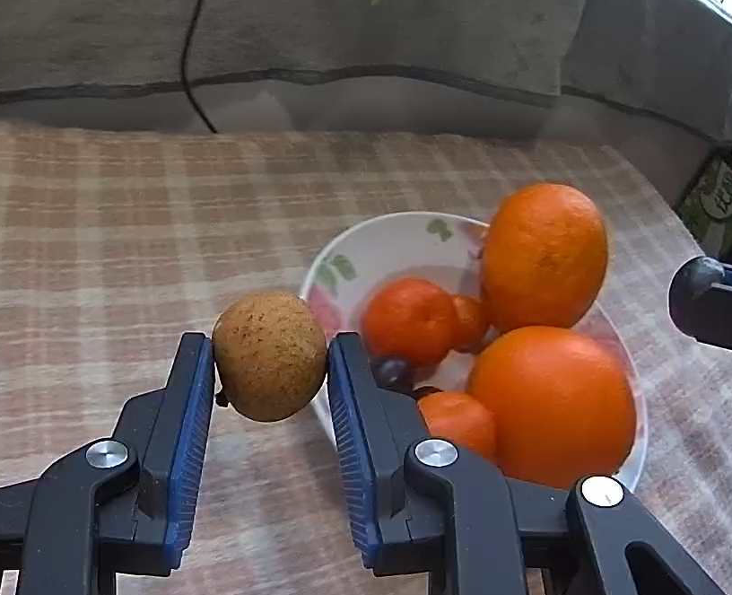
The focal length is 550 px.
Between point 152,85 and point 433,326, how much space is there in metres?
0.221

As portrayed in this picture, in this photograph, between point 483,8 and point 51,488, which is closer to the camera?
point 51,488

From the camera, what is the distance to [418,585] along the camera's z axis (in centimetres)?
19.0

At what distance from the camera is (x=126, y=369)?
206 millimetres

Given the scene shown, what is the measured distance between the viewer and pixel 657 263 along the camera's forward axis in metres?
0.416

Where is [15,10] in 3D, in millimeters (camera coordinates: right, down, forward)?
(-188, -153, 225)

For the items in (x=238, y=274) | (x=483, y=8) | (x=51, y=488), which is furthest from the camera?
(x=483, y=8)

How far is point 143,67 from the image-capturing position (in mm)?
290

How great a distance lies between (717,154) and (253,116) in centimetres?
76.3

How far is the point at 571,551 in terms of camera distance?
75 mm

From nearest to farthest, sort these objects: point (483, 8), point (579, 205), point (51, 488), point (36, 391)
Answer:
point (51, 488) → point (36, 391) → point (579, 205) → point (483, 8)

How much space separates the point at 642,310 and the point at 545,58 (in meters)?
0.199

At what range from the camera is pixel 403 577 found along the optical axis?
191 mm

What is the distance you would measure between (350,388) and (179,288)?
0.524 feet

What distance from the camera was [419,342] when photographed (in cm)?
23.0

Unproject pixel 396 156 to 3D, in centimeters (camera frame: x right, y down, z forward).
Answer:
(2.2, -9.8, 37.8)

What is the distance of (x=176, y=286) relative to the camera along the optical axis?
24.1 centimetres

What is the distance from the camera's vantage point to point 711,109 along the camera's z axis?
23.70 inches

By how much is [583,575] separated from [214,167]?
0.289 metres

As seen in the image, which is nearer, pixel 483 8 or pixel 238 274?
pixel 238 274

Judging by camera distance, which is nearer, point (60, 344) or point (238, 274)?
point (60, 344)

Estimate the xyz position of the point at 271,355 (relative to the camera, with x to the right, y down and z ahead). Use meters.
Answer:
(-0.020, 0.013, 0.117)

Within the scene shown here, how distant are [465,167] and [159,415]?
1.147ft
